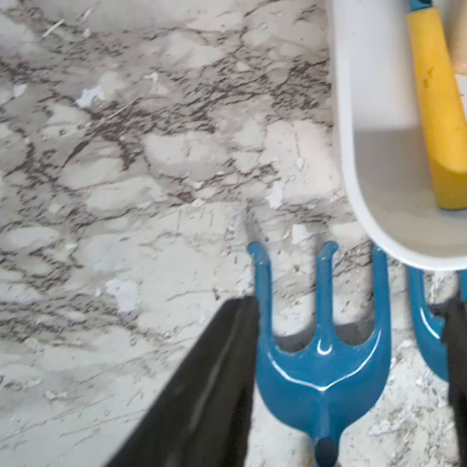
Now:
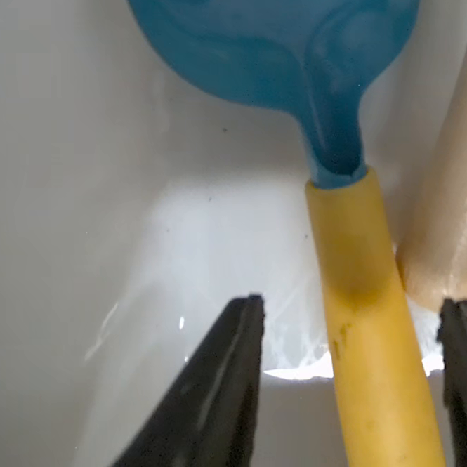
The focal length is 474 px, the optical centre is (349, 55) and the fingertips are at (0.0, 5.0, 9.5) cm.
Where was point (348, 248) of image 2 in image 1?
[431, 31]
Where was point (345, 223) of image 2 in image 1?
[429, 21]
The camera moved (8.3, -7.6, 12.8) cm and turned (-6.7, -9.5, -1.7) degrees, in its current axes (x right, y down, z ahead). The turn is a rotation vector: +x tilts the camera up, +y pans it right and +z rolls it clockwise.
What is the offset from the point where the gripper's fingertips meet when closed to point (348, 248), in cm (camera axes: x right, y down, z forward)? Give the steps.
In image 1: (431, 31)
Lens distortion: small
With the camera's turn undone = (431, 31) rotated by (6.7, 9.5, 1.7) degrees = (518, -24)
Parallax in y = -24 - 248 = -272 px
Pixels from centre = -24 - 55 = -79 px
Depth = (focal length · move down - pixels from centre · move ahead) / parallax = (474 · (-7.6) - (-79) · 12.8) / (-272) = (-3602.4 - (-1011.2)) / (-272) = -2591.2 / (-272) = 9.5 cm
Right of the camera ≈ 0.0 cm
Down from the camera ≈ 3.6 cm
Offset = (right, down, depth) - fingertips = (0.0, 3.6, 9.5) - (0.0, 5.0, 9.5) = (0.0, -1.4, 0.0) cm
If I closed now, would that point be between the fingertips? maybe
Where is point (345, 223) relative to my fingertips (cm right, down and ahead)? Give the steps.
In image 1: (429, 21)
Lens distortion: small
With the camera's turn undone = (429, 21) rotated by (6.7, 9.5, 1.7) degrees = (517, -35)
Parallax in y = -35 - 223 = -258 px
Pixels from centre = -35 - 55 = -90 px
Depth = (focal length · move down - pixels from centre · move ahead) / parallax = (474 · (-7.6) - (-90) · 12.8) / (-258) = (-3602.4 - (-1152)) / (-258) = -2450.4 / (-258) = 9.5 cm
Right of the camera ≈ -0.1 cm
Down from the camera ≈ 3.2 cm
Offset = (right, down, depth) - fingertips = (-0.1, 3.2, 9.5) - (0.0, 5.0, 9.5) = (-0.1, -1.8, 0.0) cm
If I closed now, would that point be between the fingertips? maybe
